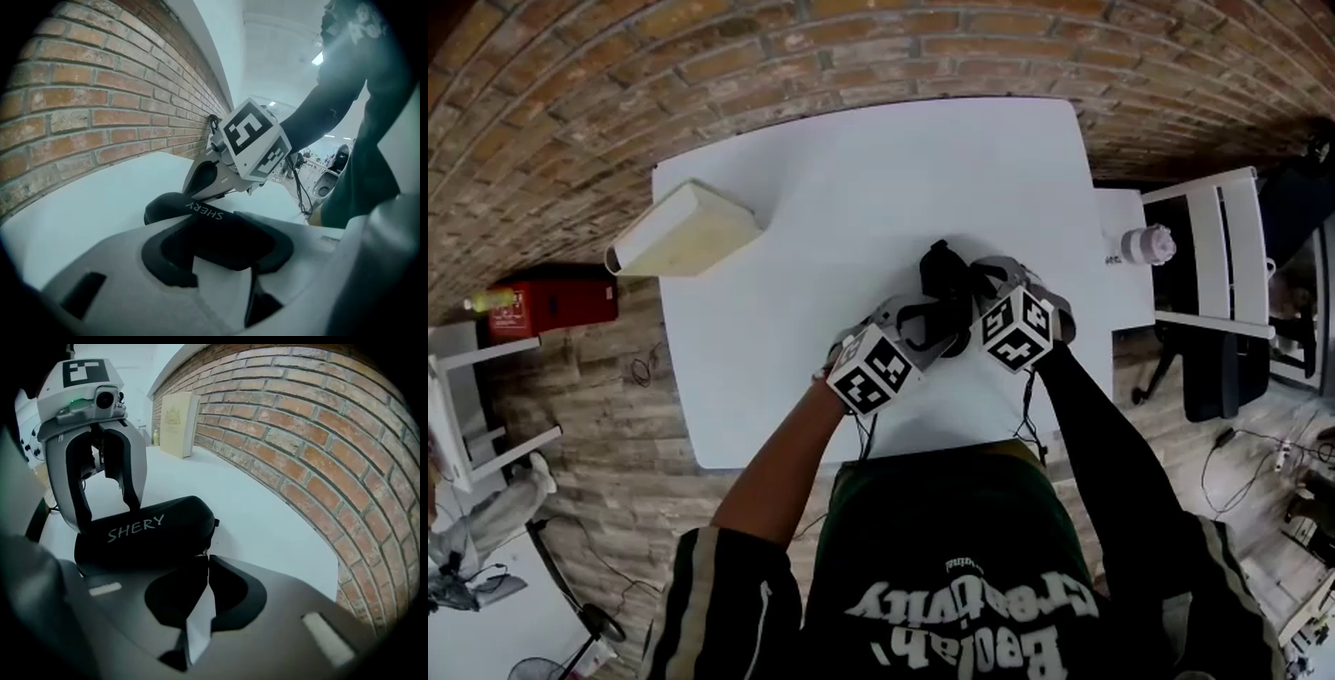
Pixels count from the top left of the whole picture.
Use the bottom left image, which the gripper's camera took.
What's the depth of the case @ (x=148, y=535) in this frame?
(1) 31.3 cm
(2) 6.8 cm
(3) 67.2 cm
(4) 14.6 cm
(2) 6.8 cm
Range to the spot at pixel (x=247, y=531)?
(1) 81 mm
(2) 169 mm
(2) 169 mm
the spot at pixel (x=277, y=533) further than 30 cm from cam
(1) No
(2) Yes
(1) No
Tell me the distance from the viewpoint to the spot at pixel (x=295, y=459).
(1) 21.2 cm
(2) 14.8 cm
(1) 21.2 cm
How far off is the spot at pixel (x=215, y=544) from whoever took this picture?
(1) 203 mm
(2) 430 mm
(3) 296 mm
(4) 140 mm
(4) 140 mm
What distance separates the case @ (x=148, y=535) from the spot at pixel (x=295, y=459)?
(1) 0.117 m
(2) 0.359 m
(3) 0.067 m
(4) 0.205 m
(2) 0.359 m
